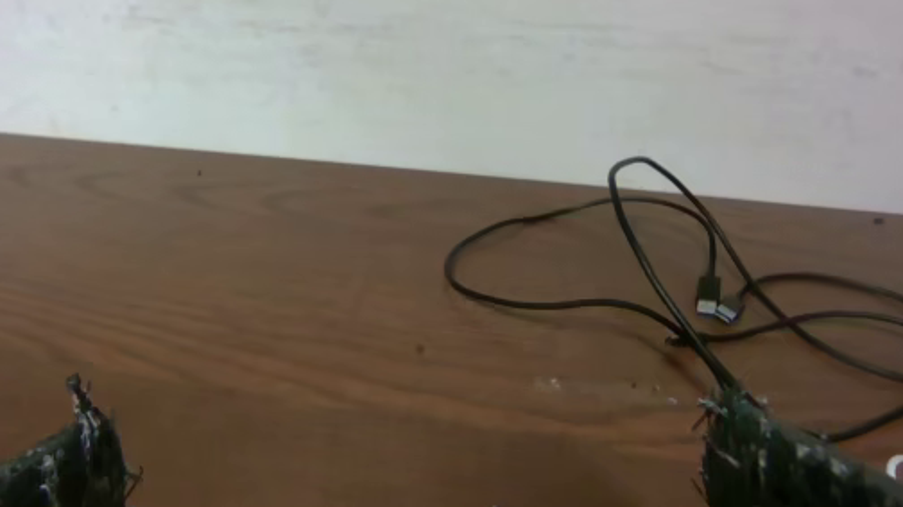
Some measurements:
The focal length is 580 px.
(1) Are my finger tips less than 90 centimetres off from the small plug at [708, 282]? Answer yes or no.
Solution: yes
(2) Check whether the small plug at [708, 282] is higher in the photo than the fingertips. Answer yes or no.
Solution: yes
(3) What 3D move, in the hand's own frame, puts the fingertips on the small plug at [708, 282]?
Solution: right by 23.3 centimetres, down by 13.5 centimetres and forward by 32.7 centimetres
